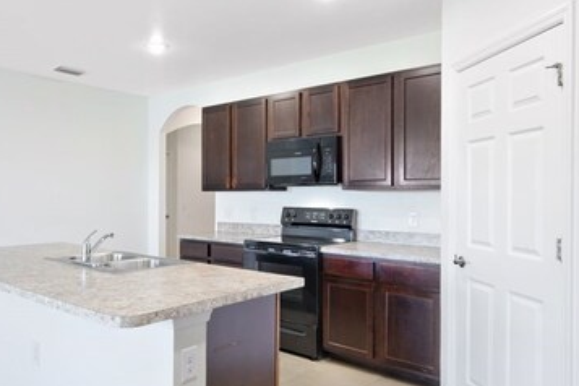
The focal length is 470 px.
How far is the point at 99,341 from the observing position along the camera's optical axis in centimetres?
188

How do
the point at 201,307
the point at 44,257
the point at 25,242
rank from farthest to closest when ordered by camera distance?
the point at 25,242, the point at 44,257, the point at 201,307

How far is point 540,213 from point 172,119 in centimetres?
460

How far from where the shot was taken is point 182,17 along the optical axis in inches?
127

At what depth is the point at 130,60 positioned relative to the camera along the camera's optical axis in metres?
4.20

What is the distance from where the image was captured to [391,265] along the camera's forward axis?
3.34 meters

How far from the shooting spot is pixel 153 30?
344 centimetres

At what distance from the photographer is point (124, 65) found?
14.3ft

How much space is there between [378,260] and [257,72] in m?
2.41

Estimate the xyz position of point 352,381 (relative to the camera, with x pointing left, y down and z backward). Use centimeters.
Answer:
(-41, 130, -332)

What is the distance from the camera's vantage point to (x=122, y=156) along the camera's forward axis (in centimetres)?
543

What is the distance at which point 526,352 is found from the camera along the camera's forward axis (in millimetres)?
2351

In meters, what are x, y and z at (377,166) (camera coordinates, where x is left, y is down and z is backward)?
(-0.64, -0.20, -3.74)

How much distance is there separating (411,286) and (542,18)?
1745mm

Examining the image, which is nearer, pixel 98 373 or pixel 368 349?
pixel 98 373

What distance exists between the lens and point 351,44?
403 centimetres

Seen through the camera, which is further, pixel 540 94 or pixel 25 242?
pixel 25 242

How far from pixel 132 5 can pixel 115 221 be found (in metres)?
3.01

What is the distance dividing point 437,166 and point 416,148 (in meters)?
0.20

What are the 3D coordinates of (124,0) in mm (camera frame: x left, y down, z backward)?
(1075, -1239, -2899)

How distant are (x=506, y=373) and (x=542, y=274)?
569 mm

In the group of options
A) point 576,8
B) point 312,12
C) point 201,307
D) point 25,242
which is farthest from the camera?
point 25,242
